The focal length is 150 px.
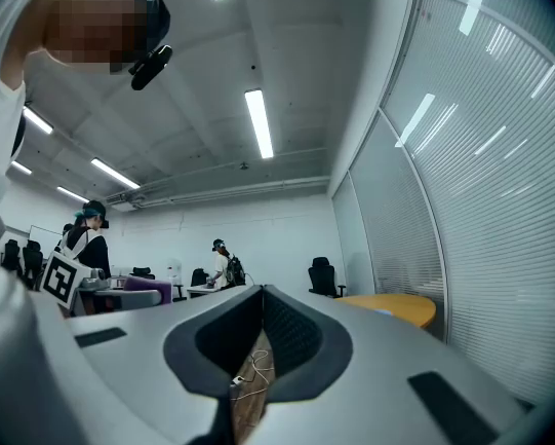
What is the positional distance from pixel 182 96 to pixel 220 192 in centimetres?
215.4

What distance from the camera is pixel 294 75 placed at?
1911mm

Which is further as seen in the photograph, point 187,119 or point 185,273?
point 185,273

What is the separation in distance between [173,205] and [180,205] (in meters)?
0.24

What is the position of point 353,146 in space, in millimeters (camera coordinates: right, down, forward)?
(1082, -1048, 1942)

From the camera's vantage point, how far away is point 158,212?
160.11 inches

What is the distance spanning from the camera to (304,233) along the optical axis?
11.561 ft

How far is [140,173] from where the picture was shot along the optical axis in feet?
11.82

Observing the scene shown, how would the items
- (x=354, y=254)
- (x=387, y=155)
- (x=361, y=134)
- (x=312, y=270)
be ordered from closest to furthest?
(x=387, y=155) < (x=361, y=134) < (x=354, y=254) < (x=312, y=270)

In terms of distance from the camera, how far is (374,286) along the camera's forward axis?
1.79 metres

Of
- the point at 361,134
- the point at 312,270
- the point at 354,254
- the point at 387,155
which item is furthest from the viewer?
the point at 312,270

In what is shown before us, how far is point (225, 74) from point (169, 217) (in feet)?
12.87

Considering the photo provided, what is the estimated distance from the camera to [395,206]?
4.393 ft

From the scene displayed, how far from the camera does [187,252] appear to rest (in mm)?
3632

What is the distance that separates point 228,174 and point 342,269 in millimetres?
3620

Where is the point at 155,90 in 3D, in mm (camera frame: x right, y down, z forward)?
(-2155, -2343, 1740)

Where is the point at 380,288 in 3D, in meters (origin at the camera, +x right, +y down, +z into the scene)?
(1.270, 0.818, 1.692)

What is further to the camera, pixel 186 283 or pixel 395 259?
pixel 186 283

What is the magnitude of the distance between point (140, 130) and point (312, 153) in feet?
13.26

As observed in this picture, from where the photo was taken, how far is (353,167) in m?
2.12

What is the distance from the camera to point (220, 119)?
2670 mm

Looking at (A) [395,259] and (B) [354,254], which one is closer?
(A) [395,259]

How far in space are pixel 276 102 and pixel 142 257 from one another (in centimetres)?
536.2
